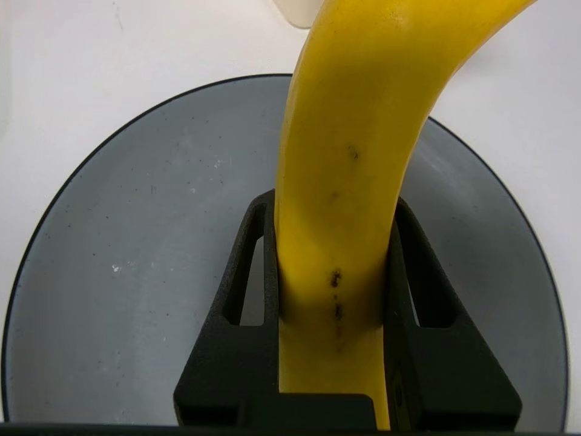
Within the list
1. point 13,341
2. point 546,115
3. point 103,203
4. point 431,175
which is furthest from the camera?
point 546,115

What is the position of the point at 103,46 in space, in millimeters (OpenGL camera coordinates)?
(-101, 92, -212)

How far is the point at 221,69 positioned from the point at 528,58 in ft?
0.743

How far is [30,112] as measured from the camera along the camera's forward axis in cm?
18.9

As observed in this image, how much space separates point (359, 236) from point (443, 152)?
14.4 centimetres

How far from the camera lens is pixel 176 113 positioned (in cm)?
19.8

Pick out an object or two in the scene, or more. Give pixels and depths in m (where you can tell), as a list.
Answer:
- dark speckled plate (128, 255): 0.171 m
- long yellow banana (350, 139)

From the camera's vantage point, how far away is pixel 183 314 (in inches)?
6.62

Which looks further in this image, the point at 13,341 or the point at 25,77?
the point at 25,77

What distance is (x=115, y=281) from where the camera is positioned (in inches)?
6.54

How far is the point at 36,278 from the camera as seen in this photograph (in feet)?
0.522

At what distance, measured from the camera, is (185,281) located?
0.173 metres

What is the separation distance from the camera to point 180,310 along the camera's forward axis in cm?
16.8

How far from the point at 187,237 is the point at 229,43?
0.408ft

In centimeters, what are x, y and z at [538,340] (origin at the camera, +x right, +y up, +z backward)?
(12.7, -6.2, -19.9)

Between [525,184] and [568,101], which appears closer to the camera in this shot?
[525,184]

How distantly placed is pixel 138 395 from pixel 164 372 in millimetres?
13

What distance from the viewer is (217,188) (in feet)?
0.627
